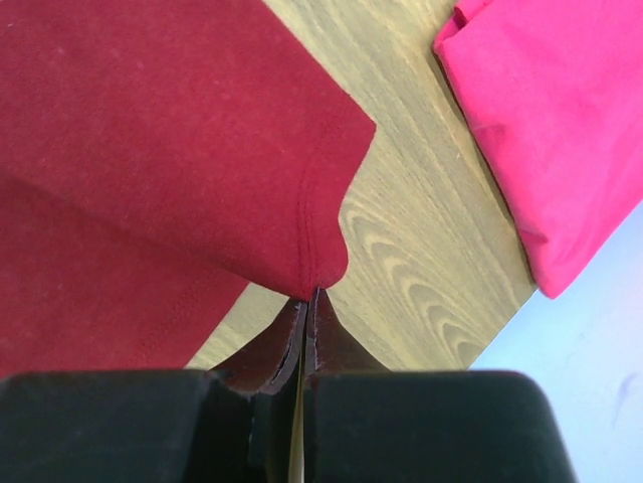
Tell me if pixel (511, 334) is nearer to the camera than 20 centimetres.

no

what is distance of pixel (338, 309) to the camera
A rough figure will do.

23 centimetres

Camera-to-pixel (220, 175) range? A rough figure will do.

17 centimetres

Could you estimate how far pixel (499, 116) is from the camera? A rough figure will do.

22 centimetres

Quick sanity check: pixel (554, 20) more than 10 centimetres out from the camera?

yes

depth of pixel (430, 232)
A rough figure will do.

25 centimetres

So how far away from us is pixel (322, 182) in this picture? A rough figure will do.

20 centimetres

